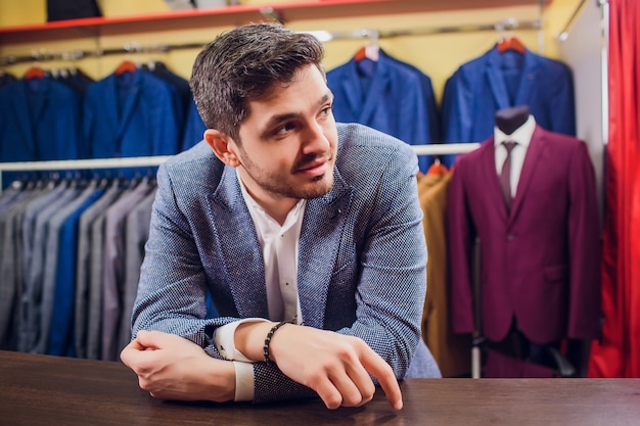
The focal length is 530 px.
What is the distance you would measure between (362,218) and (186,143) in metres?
1.96

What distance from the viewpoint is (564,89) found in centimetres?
242

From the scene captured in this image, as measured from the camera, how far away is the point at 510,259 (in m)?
2.06

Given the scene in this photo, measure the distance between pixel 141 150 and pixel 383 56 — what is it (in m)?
1.42

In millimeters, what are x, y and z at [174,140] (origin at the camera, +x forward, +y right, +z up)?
(2893, -801, 399)

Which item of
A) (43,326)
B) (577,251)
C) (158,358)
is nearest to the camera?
(158,358)

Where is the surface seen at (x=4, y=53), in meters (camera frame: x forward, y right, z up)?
(3.53, -2.12, 1.07)

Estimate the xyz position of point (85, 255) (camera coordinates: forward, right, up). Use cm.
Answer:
(239, -107, -20)

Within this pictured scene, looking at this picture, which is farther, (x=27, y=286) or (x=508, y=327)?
(x=27, y=286)

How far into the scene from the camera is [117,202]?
7.91 ft

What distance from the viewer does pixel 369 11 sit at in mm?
2932

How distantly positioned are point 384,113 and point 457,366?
1.23 m

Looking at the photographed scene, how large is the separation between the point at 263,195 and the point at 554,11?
91.3 inches

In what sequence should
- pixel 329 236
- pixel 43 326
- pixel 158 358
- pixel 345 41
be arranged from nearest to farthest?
pixel 158 358, pixel 329 236, pixel 43 326, pixel 345 41

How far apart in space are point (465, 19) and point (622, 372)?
1948mm

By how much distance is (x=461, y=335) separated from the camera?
226cm

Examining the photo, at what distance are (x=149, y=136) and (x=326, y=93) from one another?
7.06 ft

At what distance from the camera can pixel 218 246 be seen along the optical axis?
1165 millimetres

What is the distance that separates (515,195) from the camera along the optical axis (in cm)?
206

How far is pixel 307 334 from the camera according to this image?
0.82 meters

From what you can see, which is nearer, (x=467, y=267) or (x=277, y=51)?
(x=277, y=51)

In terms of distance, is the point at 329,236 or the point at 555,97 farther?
the point at 555,97

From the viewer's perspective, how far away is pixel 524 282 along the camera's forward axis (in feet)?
6.69
